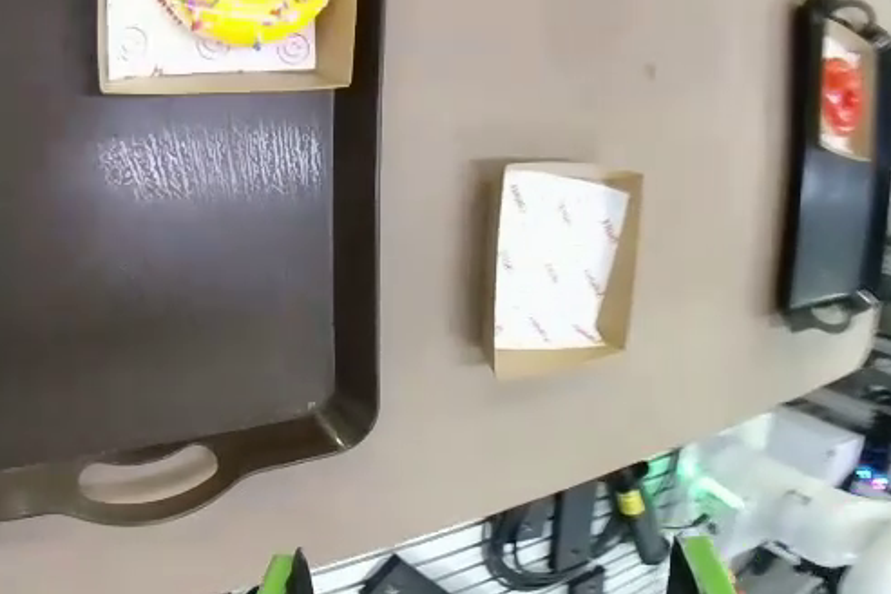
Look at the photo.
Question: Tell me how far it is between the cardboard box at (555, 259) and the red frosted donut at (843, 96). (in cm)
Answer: 41.6 cm

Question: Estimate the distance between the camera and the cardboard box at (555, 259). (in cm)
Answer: 48.1 cm

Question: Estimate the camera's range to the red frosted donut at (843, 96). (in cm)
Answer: 60.1 cm

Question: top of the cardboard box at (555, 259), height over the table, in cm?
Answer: 2.8 cm

